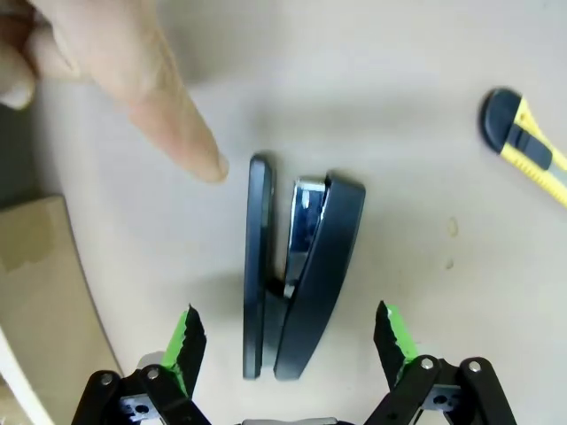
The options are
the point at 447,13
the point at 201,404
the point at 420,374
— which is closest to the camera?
the point at 420,374

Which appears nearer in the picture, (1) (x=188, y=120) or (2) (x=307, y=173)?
(1) (x=188, y=120)

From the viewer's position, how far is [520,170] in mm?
154

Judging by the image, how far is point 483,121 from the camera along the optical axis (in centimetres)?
15.1

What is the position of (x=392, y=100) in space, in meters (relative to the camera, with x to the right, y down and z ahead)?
(0.057, -0.062, 0.154)

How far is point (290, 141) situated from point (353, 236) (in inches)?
2.35

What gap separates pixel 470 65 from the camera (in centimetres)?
14.3

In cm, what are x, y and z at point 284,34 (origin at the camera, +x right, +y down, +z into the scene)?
(0.0, -9.8, 15.0)

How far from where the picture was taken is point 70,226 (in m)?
0.190

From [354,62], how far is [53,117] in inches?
7.71

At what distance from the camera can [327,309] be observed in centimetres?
15.6

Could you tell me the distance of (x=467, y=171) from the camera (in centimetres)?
15.9

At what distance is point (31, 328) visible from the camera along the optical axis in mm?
140

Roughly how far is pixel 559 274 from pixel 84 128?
338 mm

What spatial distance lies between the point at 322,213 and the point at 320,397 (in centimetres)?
14.4

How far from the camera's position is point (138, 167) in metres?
0.176

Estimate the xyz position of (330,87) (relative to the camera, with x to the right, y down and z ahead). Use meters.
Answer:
(0.024, -0.068, 0.156)

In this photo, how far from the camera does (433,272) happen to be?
0.575 feet

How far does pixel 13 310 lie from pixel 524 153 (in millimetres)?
298

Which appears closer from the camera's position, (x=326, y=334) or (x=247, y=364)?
(x=247, y=364)

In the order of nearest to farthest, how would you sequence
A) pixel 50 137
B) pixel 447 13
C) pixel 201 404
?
pixel 447 13, pixel 50 137, pixel 201 404

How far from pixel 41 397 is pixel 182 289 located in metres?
0.119
